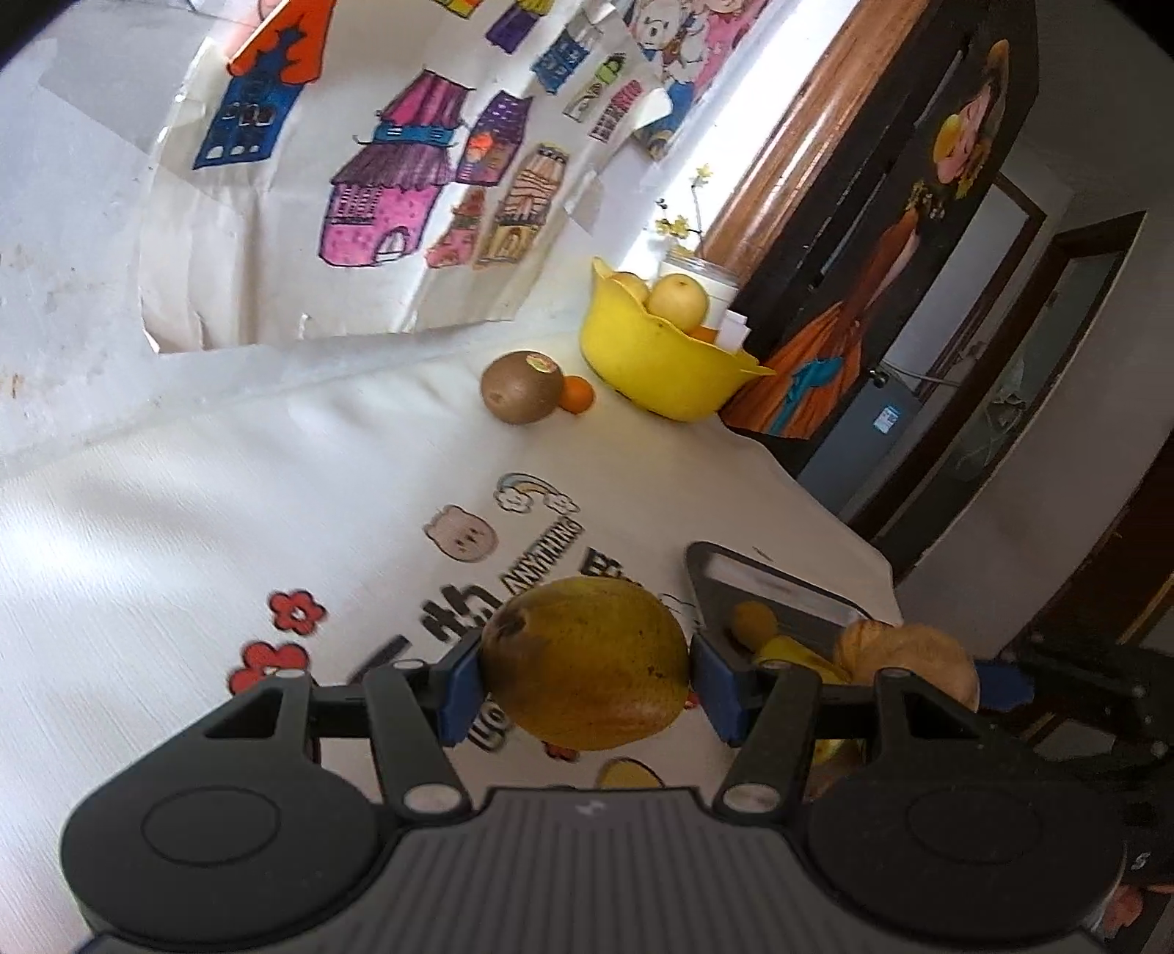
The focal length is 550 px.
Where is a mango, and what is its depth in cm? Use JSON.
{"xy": [584, 672], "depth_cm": 12.7}
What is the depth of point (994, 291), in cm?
184.5
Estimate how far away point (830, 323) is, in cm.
100.3
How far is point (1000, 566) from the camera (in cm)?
111.3
